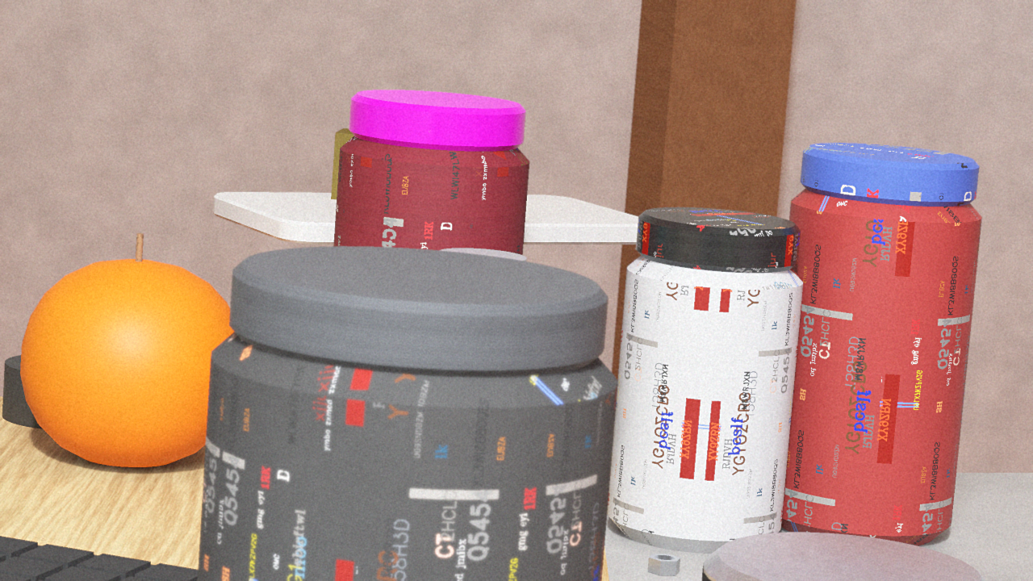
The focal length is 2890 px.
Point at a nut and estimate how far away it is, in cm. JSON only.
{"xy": [663, 564], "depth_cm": 95.8}
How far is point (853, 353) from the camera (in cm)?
100.6
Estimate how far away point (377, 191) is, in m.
1.00
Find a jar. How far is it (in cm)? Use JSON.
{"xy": [880, 340], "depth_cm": 100.4}
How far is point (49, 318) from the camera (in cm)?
103.3
